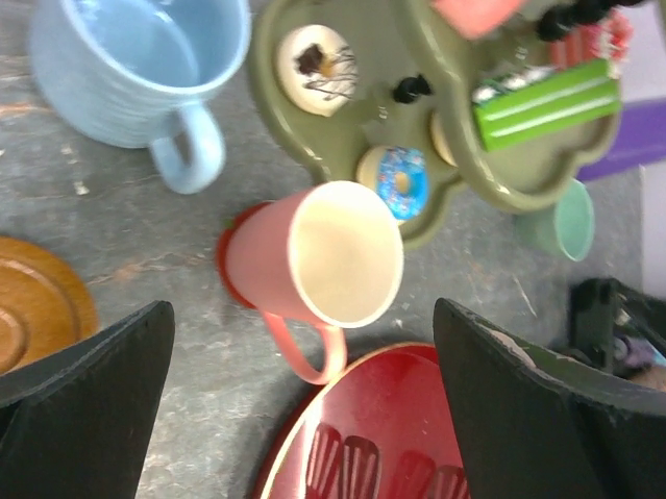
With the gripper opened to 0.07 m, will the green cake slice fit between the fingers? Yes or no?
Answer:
Yes
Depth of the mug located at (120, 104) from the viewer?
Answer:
The depth is 0.221 m.
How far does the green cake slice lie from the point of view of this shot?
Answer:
Close to 0.248 m.
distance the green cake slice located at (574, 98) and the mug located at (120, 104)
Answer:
My estimate is 0.243 m.
